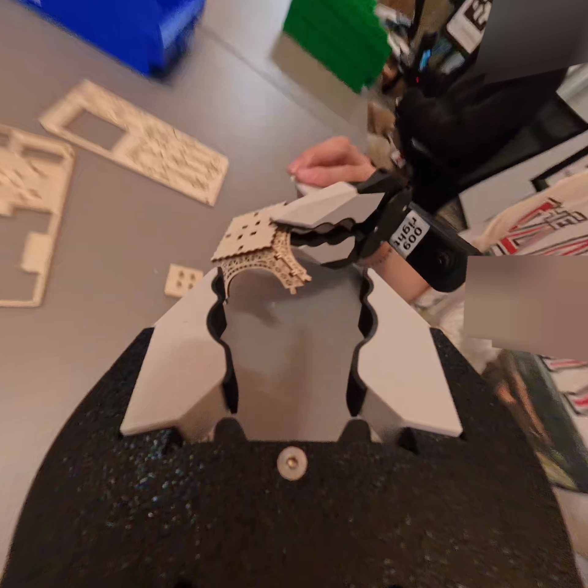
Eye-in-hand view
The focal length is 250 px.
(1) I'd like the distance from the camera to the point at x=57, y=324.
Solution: ~7.3 inches
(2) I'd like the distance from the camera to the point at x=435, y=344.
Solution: ~3.3 inches
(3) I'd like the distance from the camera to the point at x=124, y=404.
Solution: ~2.5 inches
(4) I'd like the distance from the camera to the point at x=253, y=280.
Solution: ~11.4 inches
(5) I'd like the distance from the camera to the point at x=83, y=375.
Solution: ~7.1 inches
